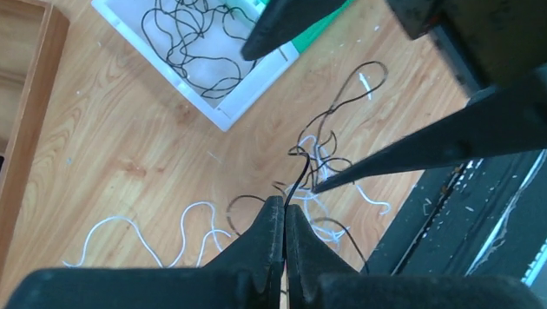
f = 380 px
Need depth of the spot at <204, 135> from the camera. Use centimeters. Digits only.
44.5

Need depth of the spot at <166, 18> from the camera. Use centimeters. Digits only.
45.8

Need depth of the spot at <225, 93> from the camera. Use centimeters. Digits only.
44.3

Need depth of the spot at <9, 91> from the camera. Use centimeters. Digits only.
45.0

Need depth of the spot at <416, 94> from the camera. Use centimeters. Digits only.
43.5

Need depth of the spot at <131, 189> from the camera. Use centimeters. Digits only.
44.4

